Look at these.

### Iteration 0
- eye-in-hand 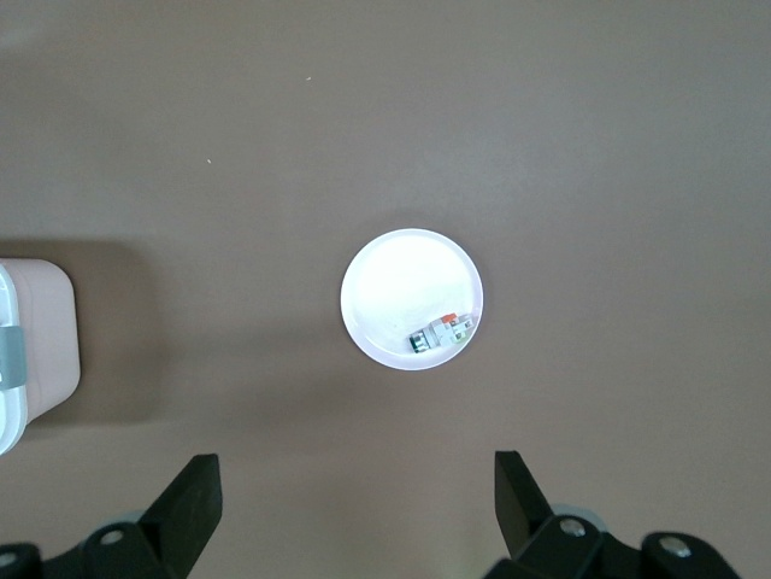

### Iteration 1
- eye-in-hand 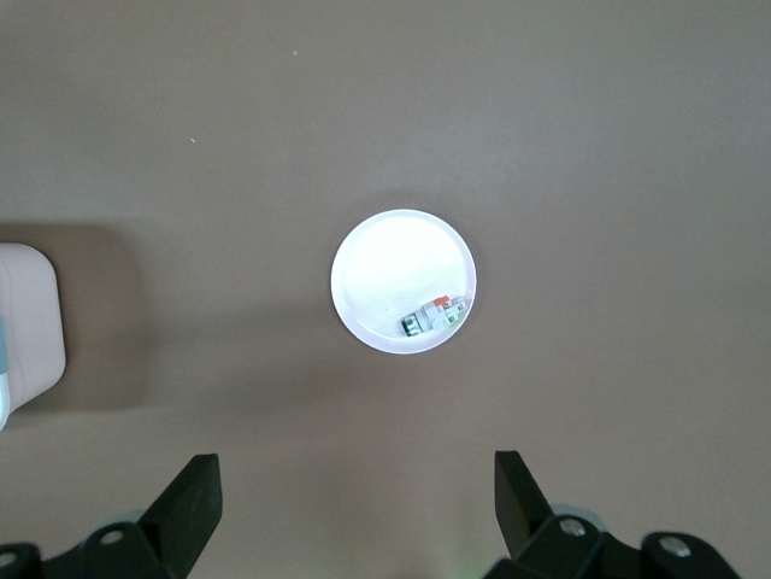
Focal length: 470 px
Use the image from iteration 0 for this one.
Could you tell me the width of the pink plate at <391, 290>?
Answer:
18.5 centimeters or so.
